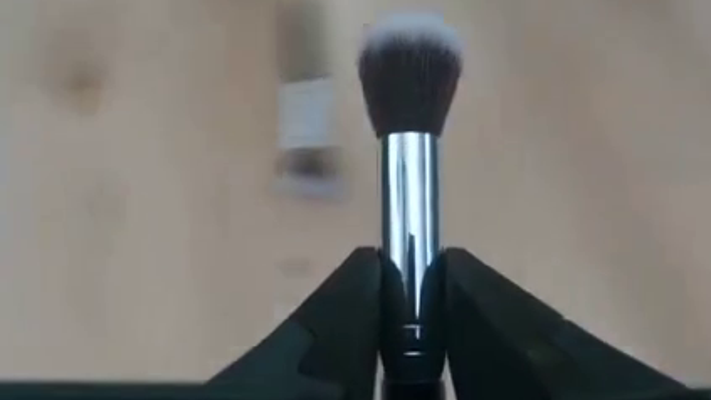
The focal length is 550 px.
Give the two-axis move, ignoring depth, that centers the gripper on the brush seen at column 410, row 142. That's 0.1 centimetres left and 2.9 centimetres up.
